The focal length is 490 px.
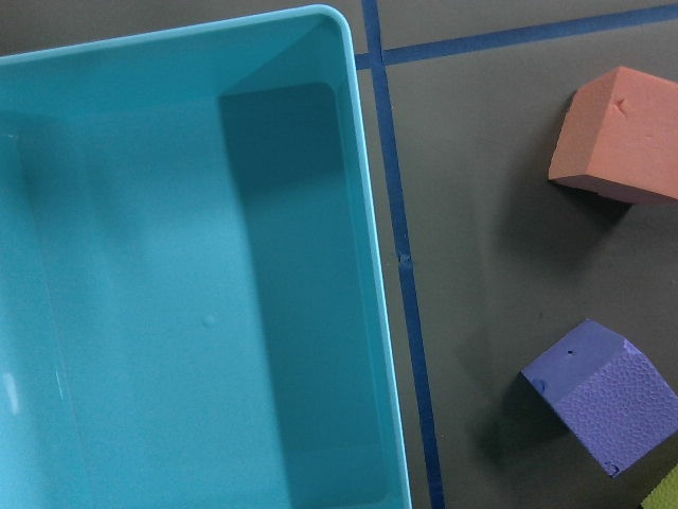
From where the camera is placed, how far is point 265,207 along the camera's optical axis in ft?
1.11

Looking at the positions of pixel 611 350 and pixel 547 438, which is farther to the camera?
pixel 547 438

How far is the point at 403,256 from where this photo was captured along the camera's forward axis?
1.127 ft

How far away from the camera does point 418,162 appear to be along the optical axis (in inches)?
13.20

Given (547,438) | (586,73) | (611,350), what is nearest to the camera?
(611,350)

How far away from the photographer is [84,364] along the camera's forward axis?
355 millimetres

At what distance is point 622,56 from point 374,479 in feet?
1.11

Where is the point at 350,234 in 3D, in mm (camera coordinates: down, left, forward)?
(-16, -7, 341)

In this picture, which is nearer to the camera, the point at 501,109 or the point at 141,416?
the point at 501,109

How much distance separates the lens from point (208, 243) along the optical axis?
344mm

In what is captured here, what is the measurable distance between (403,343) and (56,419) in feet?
0.83

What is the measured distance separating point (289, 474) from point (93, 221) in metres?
0.23

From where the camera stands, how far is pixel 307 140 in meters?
0.33

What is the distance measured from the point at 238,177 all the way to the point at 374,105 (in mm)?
104

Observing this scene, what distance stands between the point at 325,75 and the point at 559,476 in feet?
1.08

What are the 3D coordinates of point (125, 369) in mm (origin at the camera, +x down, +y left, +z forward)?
(81, 154, 356)

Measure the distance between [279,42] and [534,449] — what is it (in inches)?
12.65

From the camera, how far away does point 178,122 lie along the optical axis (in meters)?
0.33

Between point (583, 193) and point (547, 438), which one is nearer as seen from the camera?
point (583, 193)

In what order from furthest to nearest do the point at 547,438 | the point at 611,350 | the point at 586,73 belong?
the point at 547,438 → the point at 586,73 → the point at 611,350

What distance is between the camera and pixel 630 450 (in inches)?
11.70

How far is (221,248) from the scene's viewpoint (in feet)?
1.13

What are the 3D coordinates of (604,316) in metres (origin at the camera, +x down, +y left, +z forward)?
(0.041, -0.186, 0.345)
